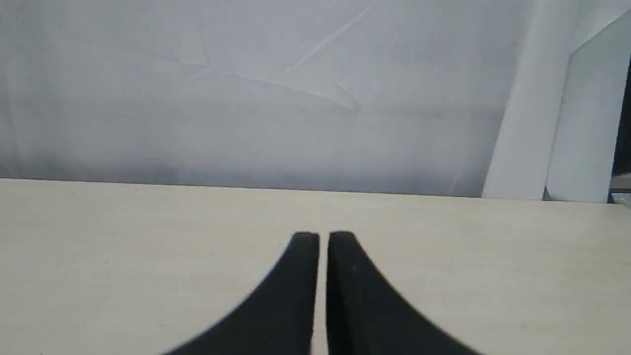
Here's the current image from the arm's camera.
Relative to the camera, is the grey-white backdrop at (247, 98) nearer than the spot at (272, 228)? No
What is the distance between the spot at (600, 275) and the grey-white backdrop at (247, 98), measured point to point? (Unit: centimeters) 51.0 cm
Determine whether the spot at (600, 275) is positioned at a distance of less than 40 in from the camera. Yes
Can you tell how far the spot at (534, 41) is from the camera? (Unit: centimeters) 61.0 cm
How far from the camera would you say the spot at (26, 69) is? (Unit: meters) 0.660 m
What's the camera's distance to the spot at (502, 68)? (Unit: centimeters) 63.8 cm
